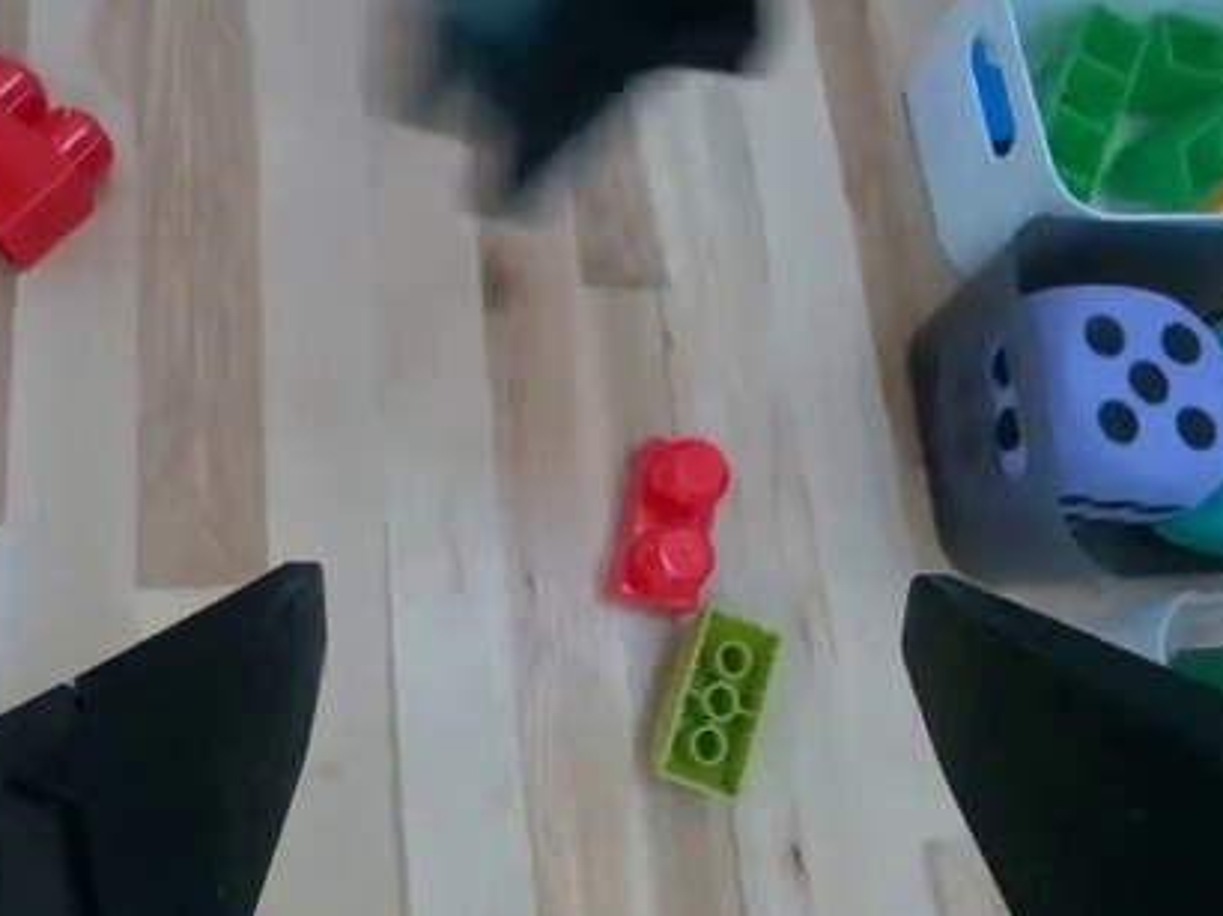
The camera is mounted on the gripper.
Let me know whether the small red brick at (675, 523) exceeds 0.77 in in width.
Yes

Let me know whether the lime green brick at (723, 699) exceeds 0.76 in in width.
Yes

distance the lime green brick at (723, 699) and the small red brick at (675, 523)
2.7 in

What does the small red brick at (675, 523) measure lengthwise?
2.6 in

